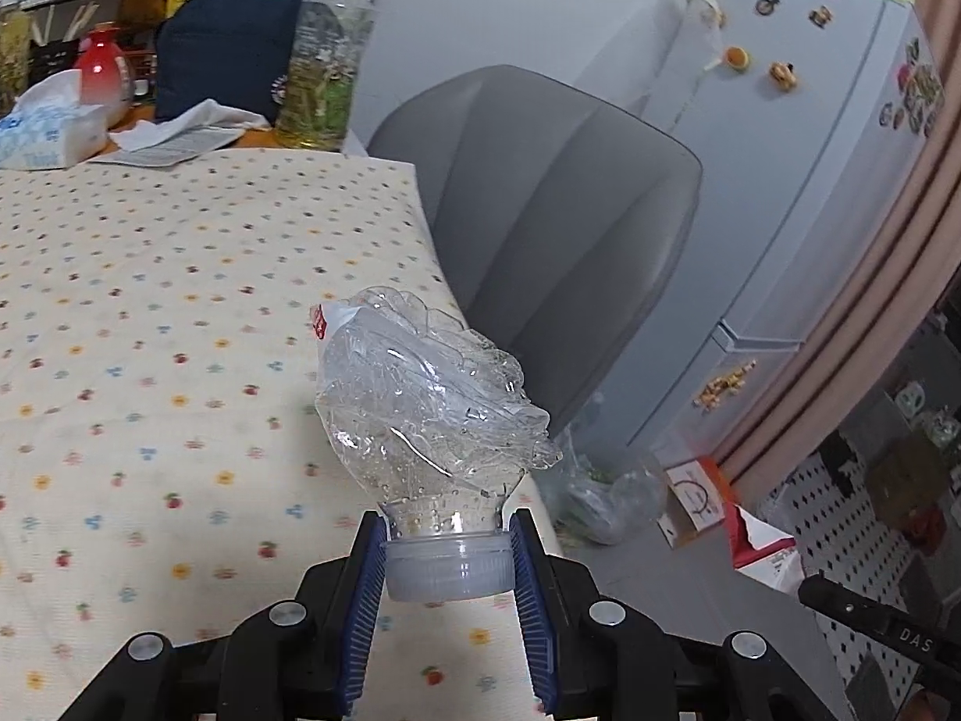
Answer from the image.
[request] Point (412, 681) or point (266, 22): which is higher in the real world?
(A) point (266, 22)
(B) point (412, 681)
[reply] A
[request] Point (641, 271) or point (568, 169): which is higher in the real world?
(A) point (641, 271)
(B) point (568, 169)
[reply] B
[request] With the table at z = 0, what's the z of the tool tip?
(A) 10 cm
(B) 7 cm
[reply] B
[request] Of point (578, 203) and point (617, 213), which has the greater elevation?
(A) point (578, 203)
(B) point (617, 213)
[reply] B
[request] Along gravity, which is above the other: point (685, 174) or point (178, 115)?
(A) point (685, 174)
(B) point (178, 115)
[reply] A
